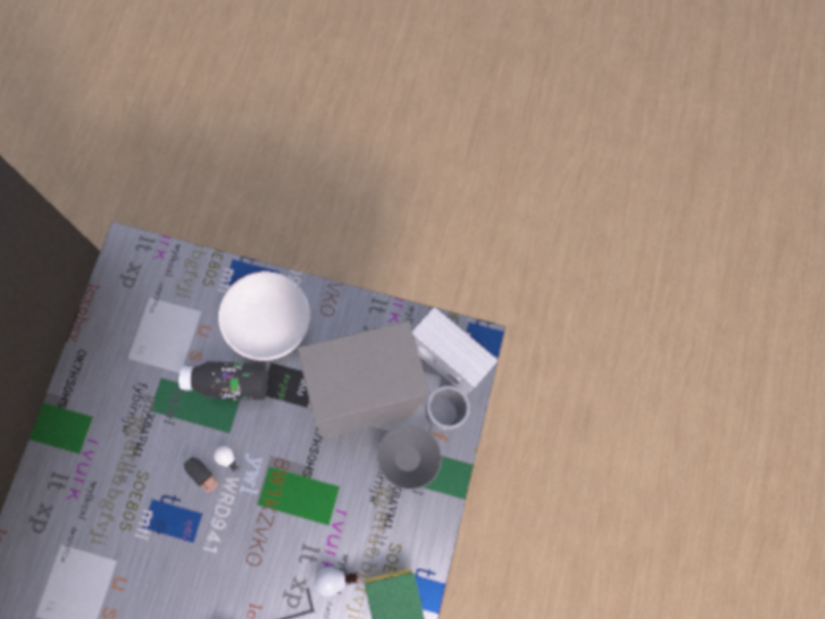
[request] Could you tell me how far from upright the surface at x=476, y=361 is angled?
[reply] 90 degrees
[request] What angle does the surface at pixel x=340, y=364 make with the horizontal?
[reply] 0 degrees
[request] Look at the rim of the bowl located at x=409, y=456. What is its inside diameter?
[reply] 78 mm
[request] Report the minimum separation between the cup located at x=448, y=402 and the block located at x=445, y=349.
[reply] 14 mm
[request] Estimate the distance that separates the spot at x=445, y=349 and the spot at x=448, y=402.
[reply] 84 mm
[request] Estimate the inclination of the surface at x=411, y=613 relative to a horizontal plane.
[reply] 0 degrees
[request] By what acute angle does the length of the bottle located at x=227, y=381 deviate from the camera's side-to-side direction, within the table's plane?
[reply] 2 degrees
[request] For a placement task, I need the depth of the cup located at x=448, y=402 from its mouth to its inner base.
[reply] 56 mm
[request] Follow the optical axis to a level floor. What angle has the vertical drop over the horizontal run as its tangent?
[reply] 73 degrees
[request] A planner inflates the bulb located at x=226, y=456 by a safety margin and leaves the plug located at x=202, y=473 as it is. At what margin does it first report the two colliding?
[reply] 13 mm
